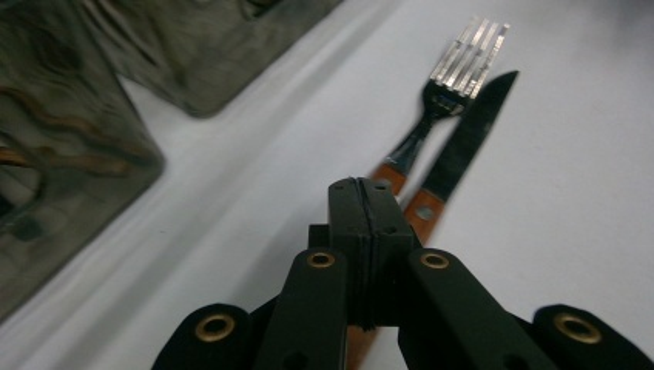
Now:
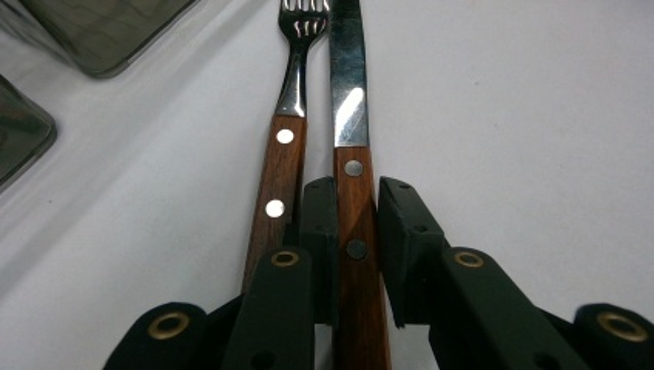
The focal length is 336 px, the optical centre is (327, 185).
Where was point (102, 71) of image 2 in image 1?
[202, 112]
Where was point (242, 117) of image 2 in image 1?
[336, 164]
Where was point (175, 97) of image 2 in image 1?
[271, 141]
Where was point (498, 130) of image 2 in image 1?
[562, 190]
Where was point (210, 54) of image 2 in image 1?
[300, 103]
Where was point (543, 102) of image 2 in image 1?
[597, 168]
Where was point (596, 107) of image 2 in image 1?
[642, 175]
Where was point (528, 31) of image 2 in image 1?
[576, 103]
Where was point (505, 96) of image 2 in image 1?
[564, 160]
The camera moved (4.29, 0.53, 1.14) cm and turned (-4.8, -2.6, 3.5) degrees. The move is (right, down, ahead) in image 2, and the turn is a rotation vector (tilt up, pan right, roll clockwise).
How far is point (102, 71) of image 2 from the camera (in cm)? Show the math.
In image 1: (202, 112)
Lens distortion: small
Corrected for the turn = (202, 112) rotated by (4.8, 2.6, -3.5) degrees = (212, 91)
Parallax in x = 212 - 102 = 110 px
Pixels from centre = 212 - 327 = -115 px
Depth = (focal length * move right - pixels from centre * move ahead) / parallax = (336 * 4.29 - (-115) * 1.14) / 110 = (1441.44 - (-131.1)) / 110 = 1572.54 / 110 = 14.3 cm
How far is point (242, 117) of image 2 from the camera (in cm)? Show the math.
In image 1: (336, 164)
Lens distortion: small
Corrected for the turn = (336, 164) rotated by (4.8, 2.6, -3.5) degrees = (349, 134)
Parallax in x = 349 - 242 = 107 px
Pixels from centre = 349 - 327 = 22 px
Depth = (focal length * move right - pixels from centre * move ahead) / parallax = (336 * 4.29 - 22 * 1.14) / 107 = (1441.44 - 25.08) / 107 = 1416.36 / 107 = 13.2 cm
